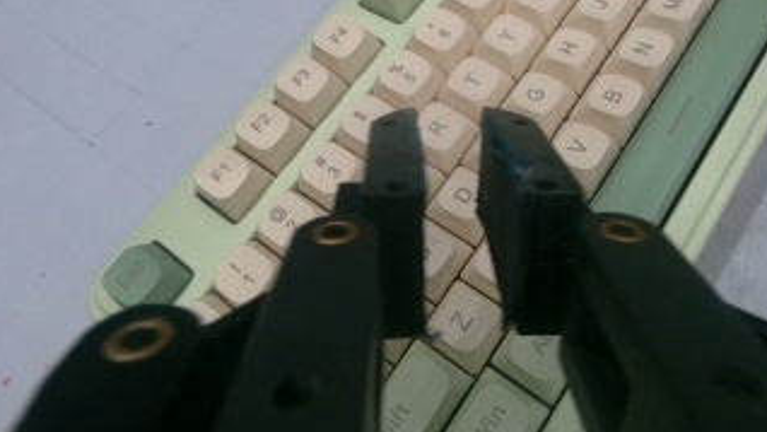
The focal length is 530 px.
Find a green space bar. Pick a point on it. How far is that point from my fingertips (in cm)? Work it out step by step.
Where the fingertips would meet: at (445, 166), depth ≈ 10.8 cm
Green space bar: at (657, 160), depth ≈ 13.8 cm
Ahead = object depth − fingertip depth = 13.8 − 10.8 = 3.0 cm
Right of the fingertips ≈ 5.7 cm
Down from the fingertips ≈ -0.3 cm
Total distance = √(ahead² + right² + down²) = √(3.0² + 5.7² + (-0.3)²) = 6.4 cm
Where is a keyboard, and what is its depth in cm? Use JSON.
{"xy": [616, 15], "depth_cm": 15.9}
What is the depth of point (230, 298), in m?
0.140
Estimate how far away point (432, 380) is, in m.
0.125
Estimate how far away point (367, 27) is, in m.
0.180
